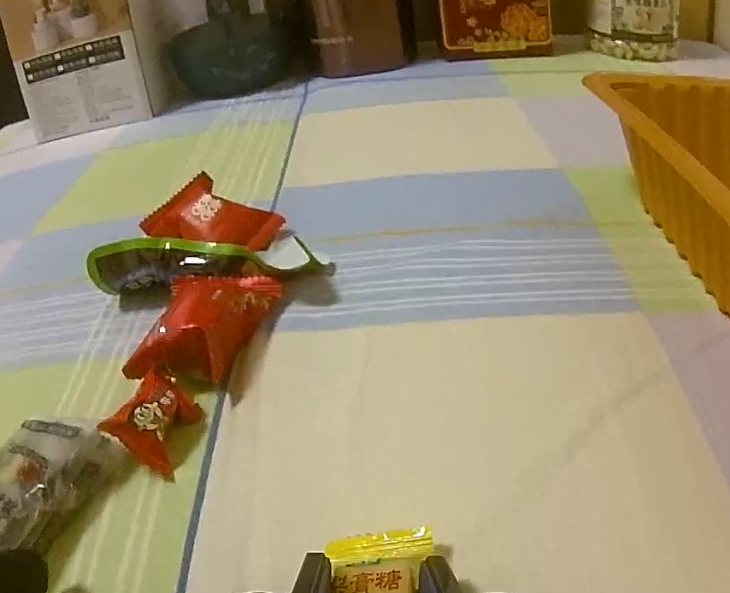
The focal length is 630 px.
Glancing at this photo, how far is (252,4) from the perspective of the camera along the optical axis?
54.9 centimetres

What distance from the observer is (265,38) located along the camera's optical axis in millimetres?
568

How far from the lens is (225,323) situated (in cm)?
24.8

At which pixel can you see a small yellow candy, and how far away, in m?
(377, 571), 0.129 m

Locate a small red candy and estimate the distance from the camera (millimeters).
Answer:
[150,421], 220 millimeters

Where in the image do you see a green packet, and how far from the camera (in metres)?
(155,263), 0.292 metres

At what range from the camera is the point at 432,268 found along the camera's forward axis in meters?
0.295

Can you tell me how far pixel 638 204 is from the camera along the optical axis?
1.071ft

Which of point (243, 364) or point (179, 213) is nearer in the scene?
point (243, 364)

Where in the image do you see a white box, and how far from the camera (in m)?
(86,41), 0.528 m

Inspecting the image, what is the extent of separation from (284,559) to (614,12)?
58.4cm

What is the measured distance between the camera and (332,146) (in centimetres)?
44.4

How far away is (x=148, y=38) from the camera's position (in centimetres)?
55.3

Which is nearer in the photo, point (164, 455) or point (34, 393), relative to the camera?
point (164, 455)

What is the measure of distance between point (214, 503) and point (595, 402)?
0.135 metres

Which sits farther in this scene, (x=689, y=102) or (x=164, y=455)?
(x=689, y=102)

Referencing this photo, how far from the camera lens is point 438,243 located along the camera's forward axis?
0.311 m

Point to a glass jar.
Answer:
[223,15]

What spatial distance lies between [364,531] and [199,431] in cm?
8.0

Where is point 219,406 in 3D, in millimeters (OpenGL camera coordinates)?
(-55, -41, -237)

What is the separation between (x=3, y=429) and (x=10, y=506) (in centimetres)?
7.5

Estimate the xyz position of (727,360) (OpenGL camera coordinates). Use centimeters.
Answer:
(14.0, -1.9, -22.1)
